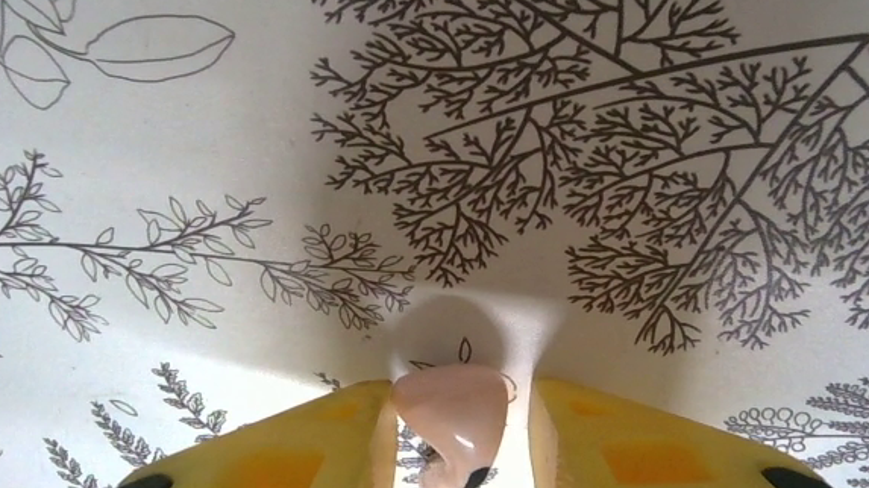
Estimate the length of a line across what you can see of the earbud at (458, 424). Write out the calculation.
Real size ≈ 1.9 cm
Opposite edges: (440, 366), (478, 485)
Apparent size = √((478 − 440)² + (485 − 366)²) = 125 px
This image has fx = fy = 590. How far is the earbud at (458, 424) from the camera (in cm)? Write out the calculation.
Depth = focal length × real size ÷ apparent size = 590 × 1.9 ÷ 125 = 9.0 cm
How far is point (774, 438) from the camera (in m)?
0.090
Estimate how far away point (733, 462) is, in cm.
6.4
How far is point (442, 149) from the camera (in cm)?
7.5
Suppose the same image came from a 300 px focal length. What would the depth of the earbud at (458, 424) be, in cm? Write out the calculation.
Depth = focal length × real size ÷ apparent size = 300 × 1.9 ÷ 125 = 4.6 cm
